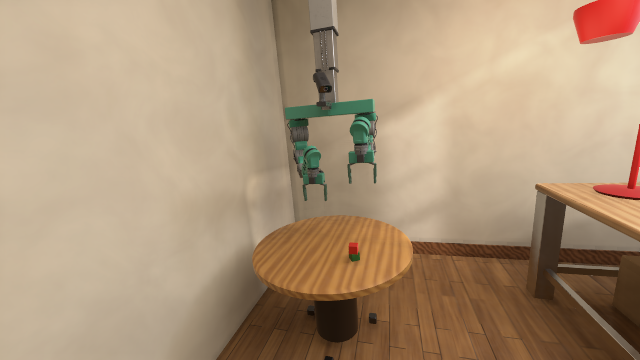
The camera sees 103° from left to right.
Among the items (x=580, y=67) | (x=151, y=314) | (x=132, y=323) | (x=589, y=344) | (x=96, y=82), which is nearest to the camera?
(x=96, y=82)

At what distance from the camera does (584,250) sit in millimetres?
2037

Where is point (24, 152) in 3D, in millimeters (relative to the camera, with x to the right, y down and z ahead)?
(-829, -77, 715)

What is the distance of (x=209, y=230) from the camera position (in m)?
1.431

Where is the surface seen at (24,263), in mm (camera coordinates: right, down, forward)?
(-825, 233, 711)

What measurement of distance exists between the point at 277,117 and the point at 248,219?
992 millimetres

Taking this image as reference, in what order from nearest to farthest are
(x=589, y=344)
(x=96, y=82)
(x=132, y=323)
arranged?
1. (x=96, y=82)
2. (x=132, y=323)
3. (x=589, y=344)

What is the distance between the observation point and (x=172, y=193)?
3.918ft

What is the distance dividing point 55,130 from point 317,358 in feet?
5.038

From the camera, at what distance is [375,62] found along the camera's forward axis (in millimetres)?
2131

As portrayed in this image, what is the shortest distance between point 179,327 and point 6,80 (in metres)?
1.124

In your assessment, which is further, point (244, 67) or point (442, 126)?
point (442, 126)

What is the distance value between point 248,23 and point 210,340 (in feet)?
6.863

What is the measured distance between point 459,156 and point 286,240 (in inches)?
62.91

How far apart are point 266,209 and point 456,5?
2128mm

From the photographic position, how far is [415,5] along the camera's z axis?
6.448 ft

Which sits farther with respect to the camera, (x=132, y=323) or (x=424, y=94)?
(x=424, y=94)

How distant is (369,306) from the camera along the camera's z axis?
5.840 feet

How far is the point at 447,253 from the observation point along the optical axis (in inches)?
91.63

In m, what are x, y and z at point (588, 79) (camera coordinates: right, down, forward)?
(1.898, -0.711, 1.801)

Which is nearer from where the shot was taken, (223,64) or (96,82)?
(96,82)

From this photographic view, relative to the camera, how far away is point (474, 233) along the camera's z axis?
2.244m

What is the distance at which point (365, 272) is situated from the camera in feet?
3.746
